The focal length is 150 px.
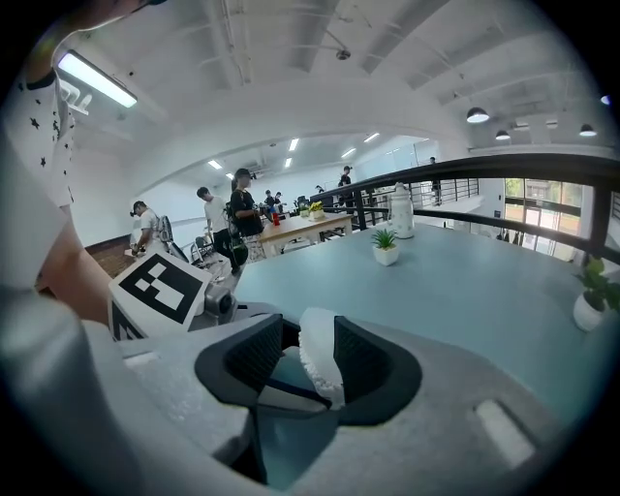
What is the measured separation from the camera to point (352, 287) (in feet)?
1.007

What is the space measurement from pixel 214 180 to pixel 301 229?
587.2 centimetres

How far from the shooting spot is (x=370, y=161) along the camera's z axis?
520.1 cm

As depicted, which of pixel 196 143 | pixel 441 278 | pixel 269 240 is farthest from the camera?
pixel 196 143

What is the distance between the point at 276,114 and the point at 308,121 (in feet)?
1.933

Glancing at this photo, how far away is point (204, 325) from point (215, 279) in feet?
10.102

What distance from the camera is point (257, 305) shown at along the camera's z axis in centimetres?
16.6

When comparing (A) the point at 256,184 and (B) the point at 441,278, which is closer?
(B) the point at 441,278

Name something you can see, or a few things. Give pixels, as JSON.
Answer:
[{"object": "lid", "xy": [317, 348]}]

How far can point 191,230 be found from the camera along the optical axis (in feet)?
13.809

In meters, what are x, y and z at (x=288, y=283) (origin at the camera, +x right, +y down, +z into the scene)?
(-0.055, 0.103, 0.390)

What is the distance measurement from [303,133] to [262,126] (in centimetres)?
74.7

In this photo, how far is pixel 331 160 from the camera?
5092mm

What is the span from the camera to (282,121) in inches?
83.44

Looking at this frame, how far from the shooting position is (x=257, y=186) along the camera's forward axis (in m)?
5.109

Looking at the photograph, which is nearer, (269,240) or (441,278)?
(441,278)

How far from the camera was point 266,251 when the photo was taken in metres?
1.135

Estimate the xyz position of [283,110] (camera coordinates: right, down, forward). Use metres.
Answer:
(-0.447, -2.420, 2.059)
